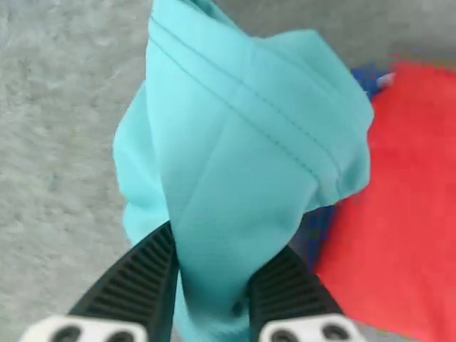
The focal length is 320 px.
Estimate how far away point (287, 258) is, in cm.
10.5
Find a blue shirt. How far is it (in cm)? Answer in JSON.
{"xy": [318, 228], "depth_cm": 21.7}
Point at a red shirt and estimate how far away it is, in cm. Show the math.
Pixel: (399, 206)
Edge pixels: (385, 87), (385, 328)
Size in the image = 328 - 87 = 241 px
True size: about 16.3 cm
Depth = focal length * true size / size in the image = 320 * 16.3 / 241 = 21.6 cm
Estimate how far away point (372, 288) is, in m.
0.215
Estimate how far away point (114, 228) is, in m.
0.245
